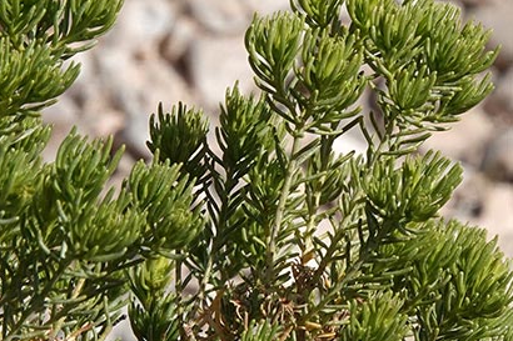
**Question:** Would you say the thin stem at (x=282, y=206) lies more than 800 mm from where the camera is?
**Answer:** no

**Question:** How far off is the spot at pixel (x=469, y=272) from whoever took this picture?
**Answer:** approx. 624 mm

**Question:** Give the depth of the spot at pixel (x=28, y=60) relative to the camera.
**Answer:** approx. 612 mm

